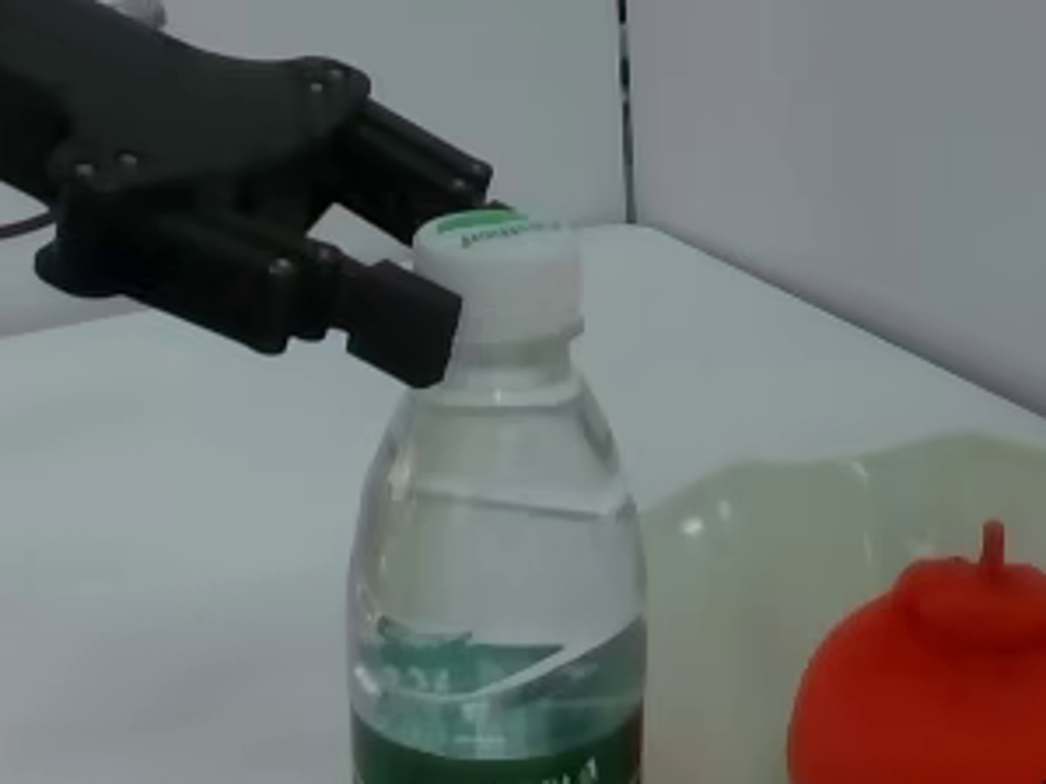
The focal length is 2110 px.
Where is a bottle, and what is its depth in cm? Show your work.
Pixel: (495, 565)
Opposite edges: (351, 649), (645, 649)
Apparent size = 645 - 351 = 294 px
Actual size ≈ 5.7 cm
Distance from the camera = focal length * actual size / apparent size = 2110 * 5.7 / 294 = 40.9 cm
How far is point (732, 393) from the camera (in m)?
0.819
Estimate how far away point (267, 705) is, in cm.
60.1
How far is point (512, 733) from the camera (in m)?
0.400
